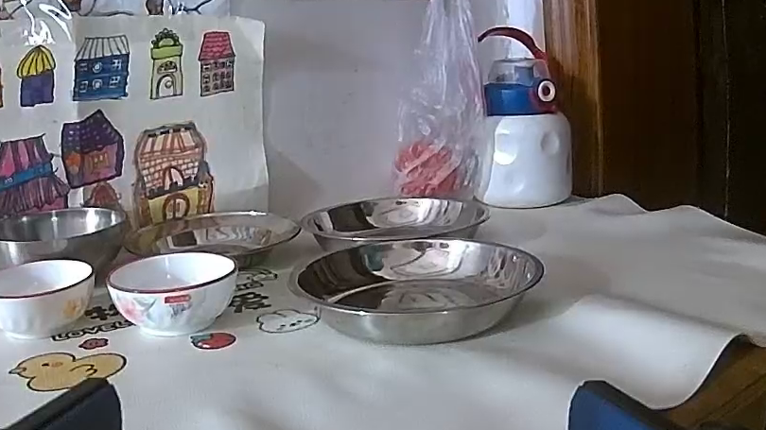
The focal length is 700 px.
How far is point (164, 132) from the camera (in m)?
0.666
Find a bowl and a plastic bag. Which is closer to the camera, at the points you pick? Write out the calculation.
Bowl: at (171, 295), depth ≈ 42.0 cm
Plastic bag: at (443, 103), depth ≈ 71.4 cm
Compare the depths: 42.0 < 71.4
Closer to the camera: bowl
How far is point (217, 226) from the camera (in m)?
0.669
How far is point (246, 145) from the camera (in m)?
0.711
